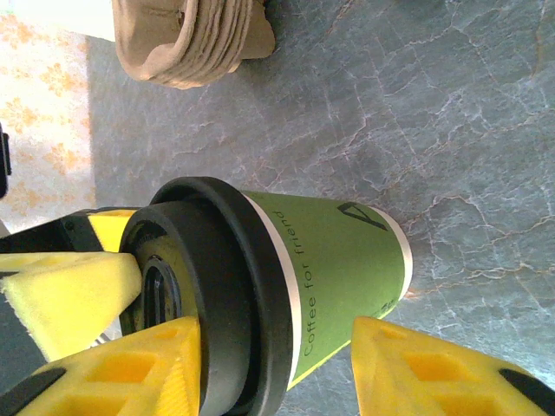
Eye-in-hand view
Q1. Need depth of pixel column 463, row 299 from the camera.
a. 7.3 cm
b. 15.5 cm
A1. b

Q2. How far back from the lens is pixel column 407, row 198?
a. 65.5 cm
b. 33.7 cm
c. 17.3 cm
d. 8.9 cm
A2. c

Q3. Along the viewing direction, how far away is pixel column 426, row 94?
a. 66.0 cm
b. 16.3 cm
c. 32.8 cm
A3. b

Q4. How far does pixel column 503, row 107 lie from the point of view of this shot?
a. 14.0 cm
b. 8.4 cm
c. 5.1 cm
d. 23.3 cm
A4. a

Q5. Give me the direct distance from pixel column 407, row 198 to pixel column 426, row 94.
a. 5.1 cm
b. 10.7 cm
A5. a

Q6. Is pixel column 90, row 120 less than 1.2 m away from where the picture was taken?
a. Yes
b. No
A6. a

